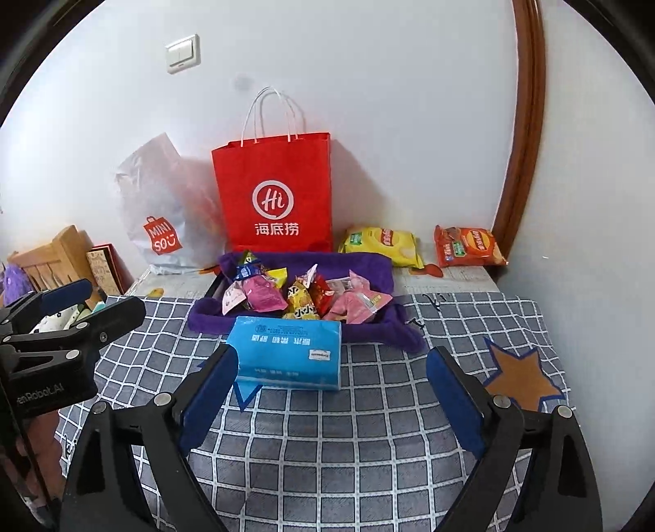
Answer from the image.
<question>How much is the distance from the red paper bag near (274,197) to the blue tissue pack near (287,352)?</question>
<answer>Approx. 30.6 centimeters.</answer>
<question>Now find how far pixel (468,146) is from the orange chip bag near (467,246).</question>
<answer>Approx. 24.7 centimeters.</answer>
<question>The white plastic bag near (164,205) nearer to the lens than the blue tissue pack near (287,352)? Yes or no?</question>
<answer>No.</answer>
<question>Of pixel (209,334) and the red paper bag near (274,197), which is a longer way from the camera?</question>
<answer>The red paper bag near (274,197).</answer>
<question>What depth would a depth sensor at the camera report for the purple cloth-lined tray near (213,319)?</question>
<answer>Approx. 37.6 centimeters.</answer>
<question>Depth of the yellow chip bag near (383,242) from the viewer?</question>
<answer>Approx. 55.8 centimeters.</answer>
<question>In terms of distance to the camera, which is greater: the orange chip bag near (467,246) or pixel (302,88)?</question>
<answer>The orange chip bag near (467,246).</answer>
<question>Would pixel (148,226) be farther from the viewpoint than pixel (387,361)? Yes or no?</question>
<answer>Yes.</answer>
